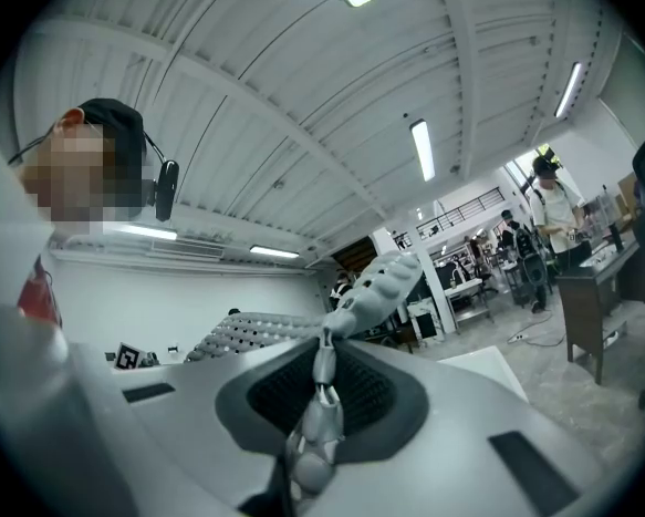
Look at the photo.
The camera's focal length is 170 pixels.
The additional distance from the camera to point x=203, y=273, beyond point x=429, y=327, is 0.78 meters.
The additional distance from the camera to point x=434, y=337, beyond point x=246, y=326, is 2.42 meters.
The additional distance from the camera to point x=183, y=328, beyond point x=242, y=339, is 2.29 meters.
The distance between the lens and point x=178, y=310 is 2.77 meters.
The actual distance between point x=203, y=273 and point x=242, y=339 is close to 4.25 meters.
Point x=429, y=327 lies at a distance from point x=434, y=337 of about 0.26 meters.
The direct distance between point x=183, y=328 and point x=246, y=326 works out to 3.64 meters.
